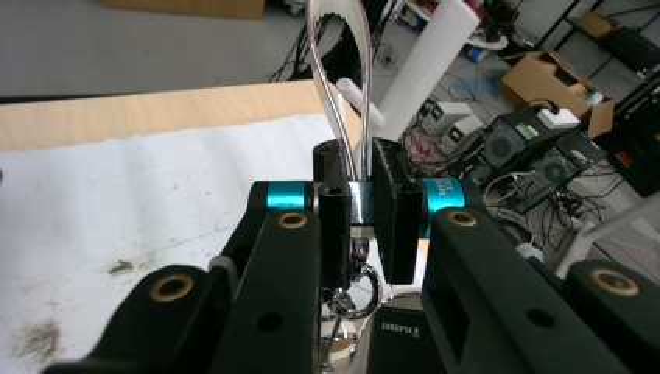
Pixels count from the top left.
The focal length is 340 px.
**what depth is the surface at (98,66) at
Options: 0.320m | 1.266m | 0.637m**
1.266m

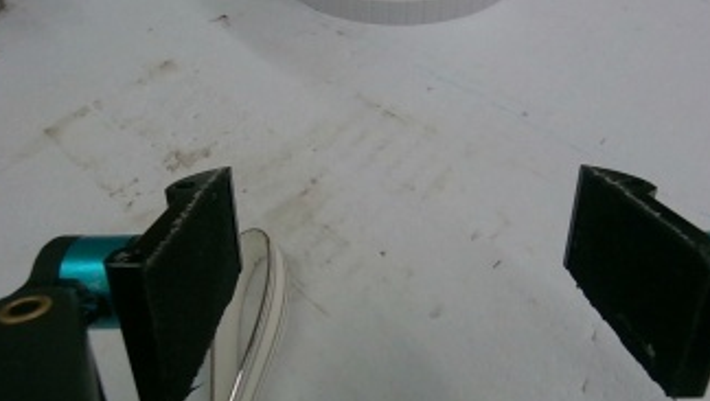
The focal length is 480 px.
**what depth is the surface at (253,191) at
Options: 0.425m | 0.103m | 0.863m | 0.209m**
0.209m

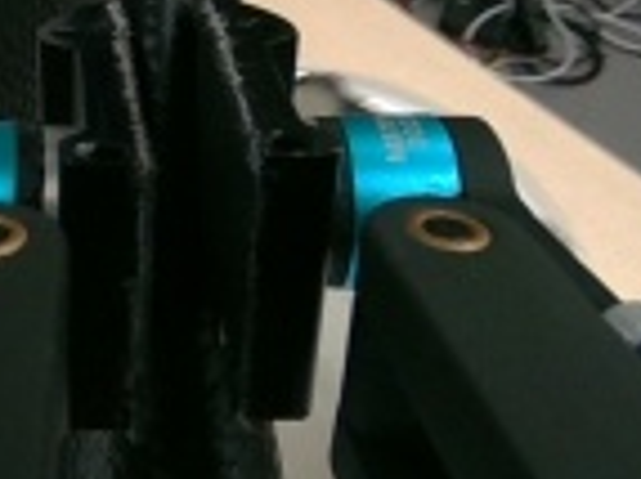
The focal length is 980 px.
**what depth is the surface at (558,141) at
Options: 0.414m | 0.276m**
0.414m

